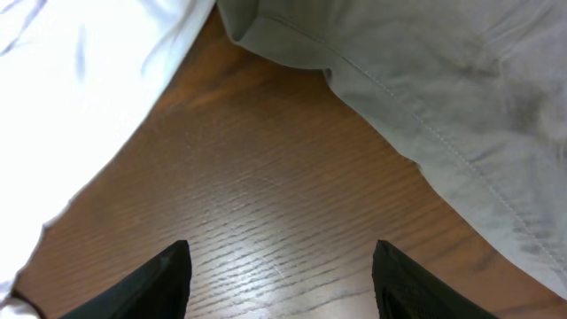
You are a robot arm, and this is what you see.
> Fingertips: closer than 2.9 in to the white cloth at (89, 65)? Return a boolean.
false
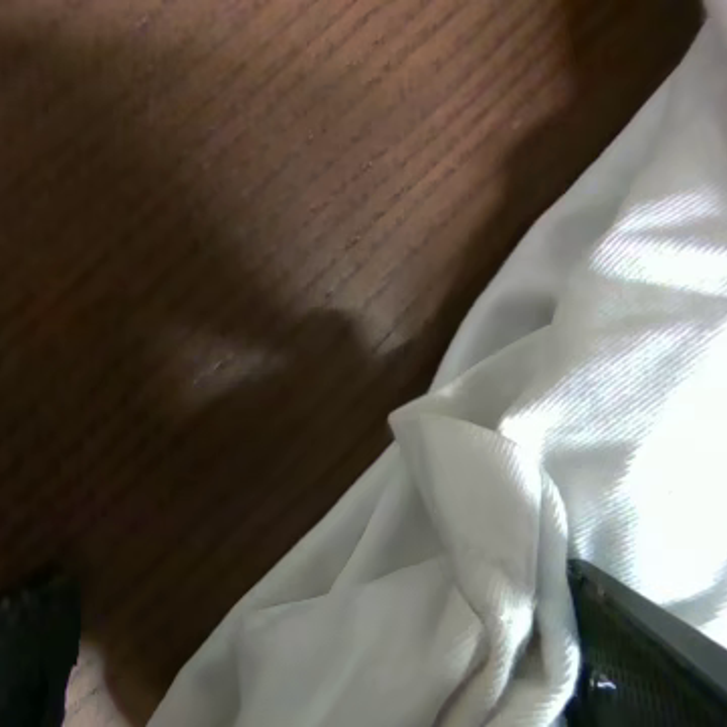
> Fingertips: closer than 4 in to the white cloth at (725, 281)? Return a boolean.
true
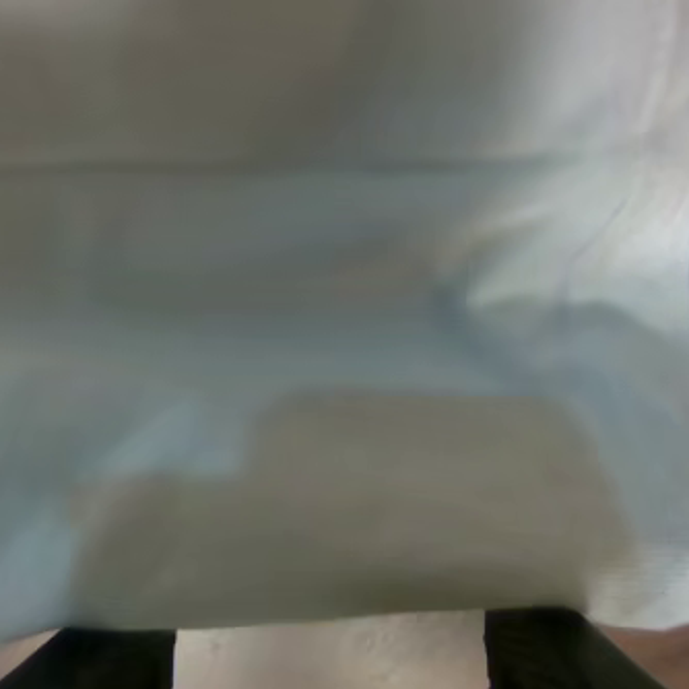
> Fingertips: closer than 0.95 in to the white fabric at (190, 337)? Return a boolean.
false
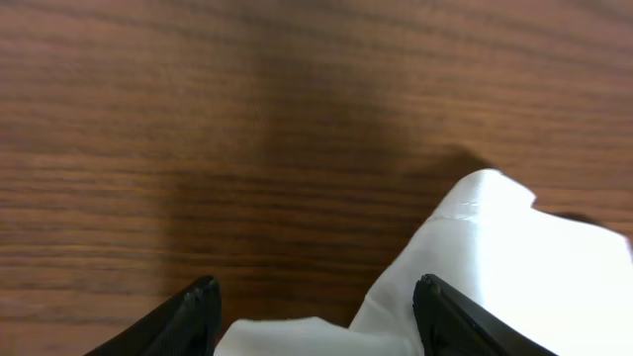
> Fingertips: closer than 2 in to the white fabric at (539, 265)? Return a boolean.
false
